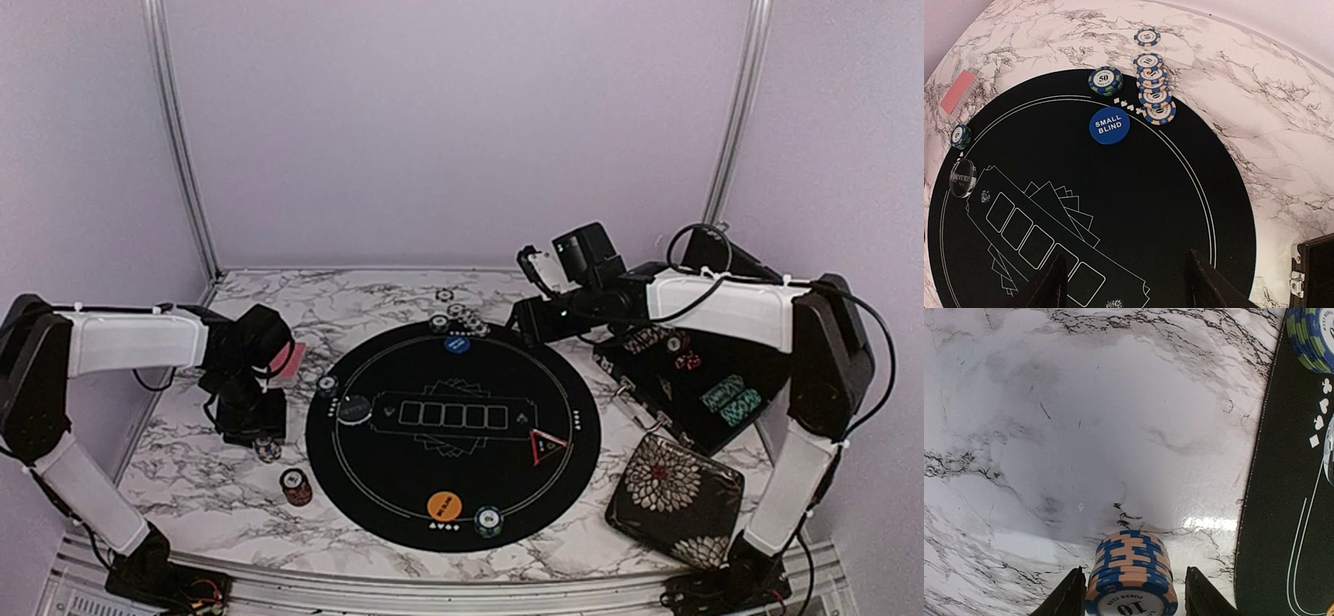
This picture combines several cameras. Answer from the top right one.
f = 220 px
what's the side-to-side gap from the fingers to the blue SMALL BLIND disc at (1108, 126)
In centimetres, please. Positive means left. 1.8
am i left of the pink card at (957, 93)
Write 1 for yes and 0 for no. 0
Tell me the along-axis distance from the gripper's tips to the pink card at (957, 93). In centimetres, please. 28.4
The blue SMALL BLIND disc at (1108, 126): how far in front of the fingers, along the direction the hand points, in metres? 0.184
